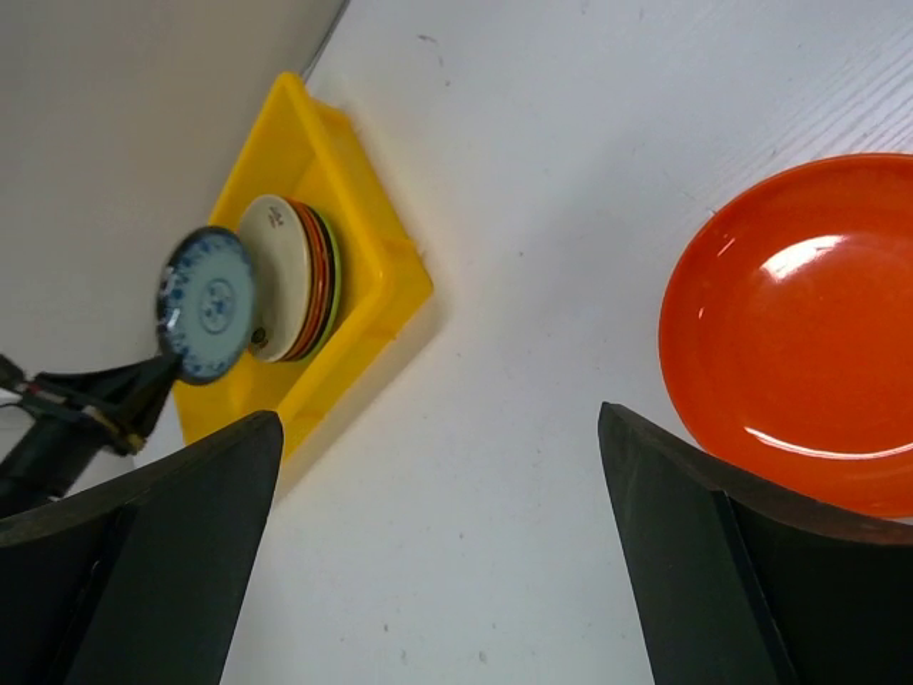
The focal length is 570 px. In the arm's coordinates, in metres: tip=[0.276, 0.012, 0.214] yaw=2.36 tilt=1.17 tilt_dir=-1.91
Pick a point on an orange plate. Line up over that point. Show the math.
Orange plate: at (788, 317)
Going straight down, the gripper lands at: (707, 409)
Gap right in the image ≈ 0.037 m
Gap up in the image ≈ 0.042 m
Image right, in the arm's axes = (cos(yaw), sin(yaw)) = (cos(2.36), sin(2.36)) = (-0.710, 0.704)
Image up, in the arm's axes = (-sin(yaw), cos(yaw)) = (-0.704, -0.710)
Move = gap right × image right + gap up × image up = 0.037 × (-0.710, 0.704) + 0.042 × (-0.704, -0.710) = (-0.056, -0.004) m
Target = tip + move = (0.276, 0.012) + (-0.056, -0.004) = (0.220, 0.008) m
Distance to move = √((-0.056)² + (-0.004)²) = 0.056 m
Lined up already (within 0.02 m)? 0.056 ≥ 0.02, so no
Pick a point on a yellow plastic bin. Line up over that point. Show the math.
Yellow plastic bin: at (378, 288)
Going straight down, the gripper lands at: (707, 409)
Gap right in the image ≈ -0.189 m
Gap up in the image ≈ 0.081 m
Image right, in the arm's axes = (cos(yaw), sin(yaw)) = (cos(2.36), sin(2.36)) = (-0.710, 0.704)
Image up, in the arm's axes = (-sin(yaw), cos(yaw)) = (-0.704, -0.710)
Move = gap right × image right + gap up × image up = -0.189 × (-0.710, 0.704) + 0.081 × (-0.704, -0.710) = (0.077, -0.191) m
Target = tip + move = (0.276, 0.012) + (0.077, -0.191) = (0.353, -0.179) m
Distance to move = √(0.077² + (-0.191)²) = 0.206 m
Lined up already (within 0.02 m)? 0.206 ≥ 0.02, so no
